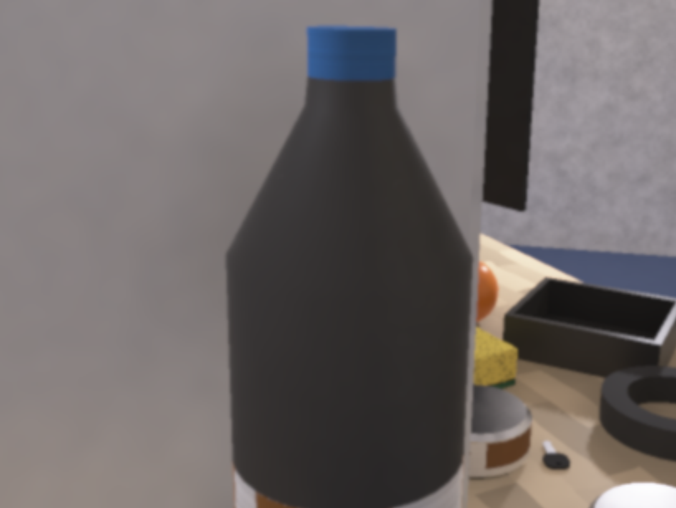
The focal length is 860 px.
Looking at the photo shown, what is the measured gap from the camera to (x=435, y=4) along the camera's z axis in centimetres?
38.0

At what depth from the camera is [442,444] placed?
0.297 m

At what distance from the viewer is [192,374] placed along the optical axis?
40.6 centimetres

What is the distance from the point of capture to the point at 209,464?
0.421 m

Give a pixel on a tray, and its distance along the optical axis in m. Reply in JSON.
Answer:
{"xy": [594, 313], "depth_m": 0.854}

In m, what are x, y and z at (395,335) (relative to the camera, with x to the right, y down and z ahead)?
(0.019, 0.026, 0.272)

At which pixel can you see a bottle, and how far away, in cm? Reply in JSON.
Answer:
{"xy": [347, 409], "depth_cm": 27.7}

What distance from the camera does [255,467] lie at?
30.0 centimetres

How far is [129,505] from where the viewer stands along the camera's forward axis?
41.8 centimetres

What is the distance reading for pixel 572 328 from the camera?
0.744 meters

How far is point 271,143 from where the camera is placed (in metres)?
0.382

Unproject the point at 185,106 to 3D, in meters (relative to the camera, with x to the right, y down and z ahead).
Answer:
(-0.064, -0.063, 0.369)

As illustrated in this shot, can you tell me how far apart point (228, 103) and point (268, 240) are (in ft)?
0.375
